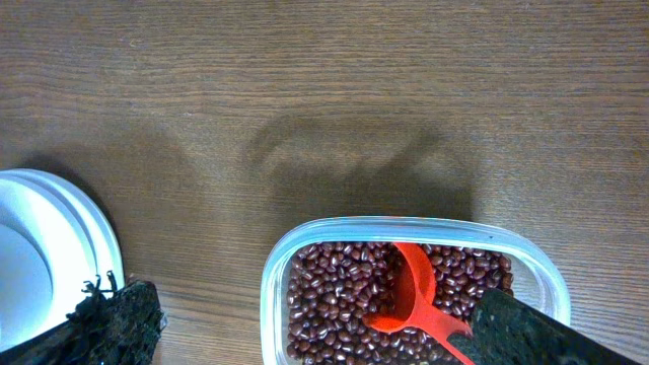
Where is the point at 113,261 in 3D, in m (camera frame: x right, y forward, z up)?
(-0.165, 0.259, -0.063)

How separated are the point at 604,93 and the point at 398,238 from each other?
175mm

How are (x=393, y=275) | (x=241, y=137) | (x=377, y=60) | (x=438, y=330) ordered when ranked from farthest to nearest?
1. (x=241, y=137)
2. (x=377, y=60)
3. (x=393, y=275)
4. (x=438, y=330)

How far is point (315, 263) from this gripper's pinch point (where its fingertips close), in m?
0.108

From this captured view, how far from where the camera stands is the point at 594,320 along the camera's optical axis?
23.3 centimetres

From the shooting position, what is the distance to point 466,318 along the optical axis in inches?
7.88

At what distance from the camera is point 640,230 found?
0.726 feet

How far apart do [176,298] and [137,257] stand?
49mm

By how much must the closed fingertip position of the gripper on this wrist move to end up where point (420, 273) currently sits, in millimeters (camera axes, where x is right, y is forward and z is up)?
(57, 94, -18)

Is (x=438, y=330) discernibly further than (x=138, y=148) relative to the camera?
No

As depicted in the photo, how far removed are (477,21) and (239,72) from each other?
0.169 metres

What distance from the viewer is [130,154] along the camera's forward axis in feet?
0.870

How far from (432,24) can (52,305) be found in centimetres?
34.3

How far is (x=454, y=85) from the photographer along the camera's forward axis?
22.5 cm

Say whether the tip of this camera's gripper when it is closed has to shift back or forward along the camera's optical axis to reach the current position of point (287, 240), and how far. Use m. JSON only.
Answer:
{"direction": "forward", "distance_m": 0.084}

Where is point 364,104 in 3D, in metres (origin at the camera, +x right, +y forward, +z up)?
(0.031, 0.235, 0.055)

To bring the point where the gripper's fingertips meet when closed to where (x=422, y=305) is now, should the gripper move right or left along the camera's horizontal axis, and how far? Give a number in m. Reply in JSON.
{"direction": "right", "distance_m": 0.056}

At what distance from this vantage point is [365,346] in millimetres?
204

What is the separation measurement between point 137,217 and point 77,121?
0.093m

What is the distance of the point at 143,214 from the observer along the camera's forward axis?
271mm

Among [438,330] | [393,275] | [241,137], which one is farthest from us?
[241,137]

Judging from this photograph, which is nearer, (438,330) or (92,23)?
(438,330)

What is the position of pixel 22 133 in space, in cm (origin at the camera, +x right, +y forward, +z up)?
(-25.4, 27.7, 4.1)

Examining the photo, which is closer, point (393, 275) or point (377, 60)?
point (393, 275)

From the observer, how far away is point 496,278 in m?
0.200

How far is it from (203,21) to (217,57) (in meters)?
0.028

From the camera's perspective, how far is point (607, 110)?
21.4 centimetres
